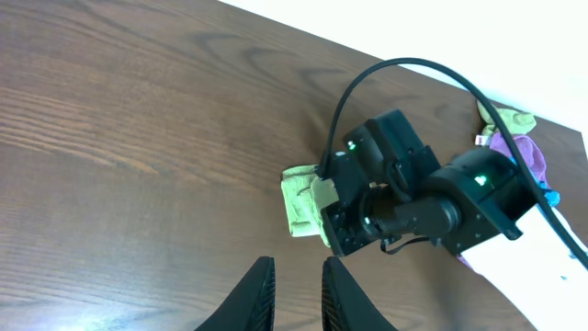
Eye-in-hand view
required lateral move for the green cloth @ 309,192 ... right
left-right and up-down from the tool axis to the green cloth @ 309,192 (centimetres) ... right by 2.1 / down by 18.4
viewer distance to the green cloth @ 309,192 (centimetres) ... 49.2
